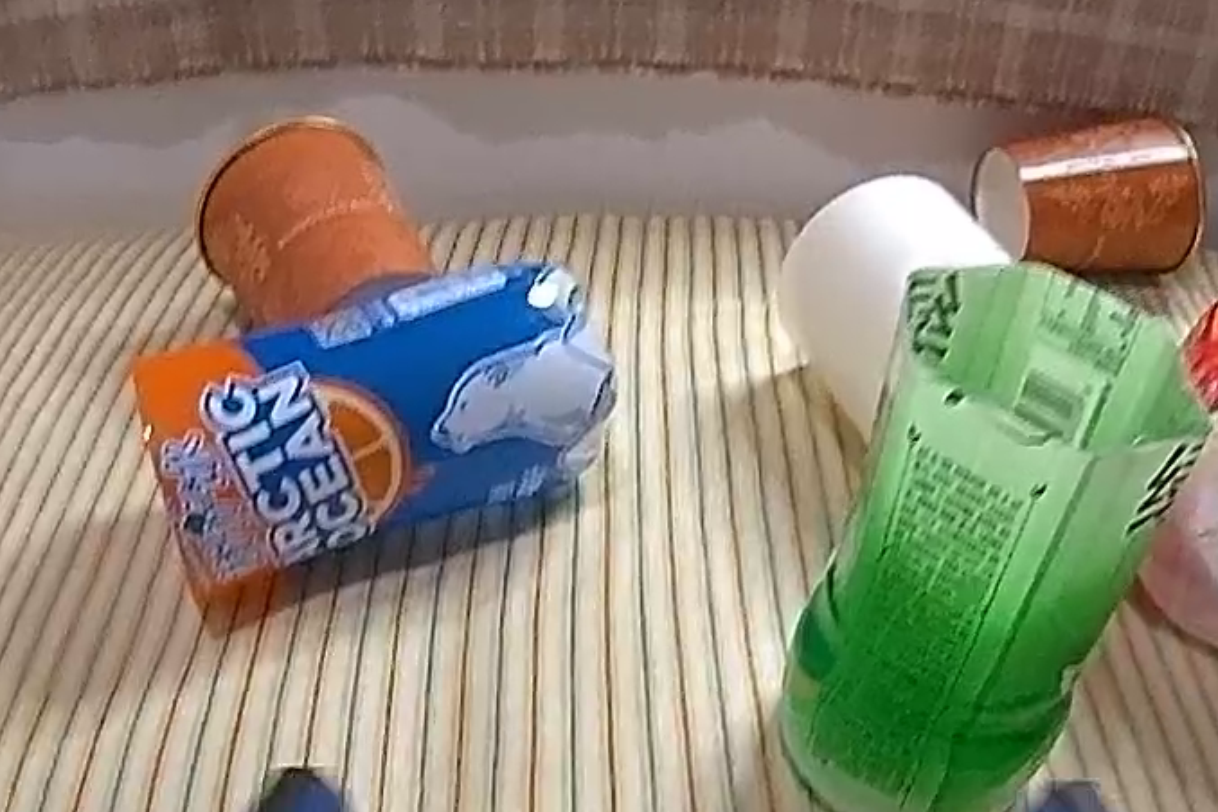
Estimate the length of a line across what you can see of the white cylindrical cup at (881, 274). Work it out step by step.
Actual span ≈ 6.8 cm
Edge pixels: (809, 364), (947, 193)
Apparent span = √((947 - 809)² + (364 - 193)²) = 220 px
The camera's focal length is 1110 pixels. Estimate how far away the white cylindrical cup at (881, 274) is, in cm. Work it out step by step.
Depth = focal length × actual span / apparent span = 1110 × 6.8 / 220 = 34.3 cm
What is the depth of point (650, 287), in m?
0.405
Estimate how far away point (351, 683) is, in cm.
26.1
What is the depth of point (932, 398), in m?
0.178
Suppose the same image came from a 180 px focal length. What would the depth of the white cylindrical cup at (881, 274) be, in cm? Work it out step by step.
Depth = focal length × actual span / apparent span = 180 × 6.8 / 220 = 5.6 cm
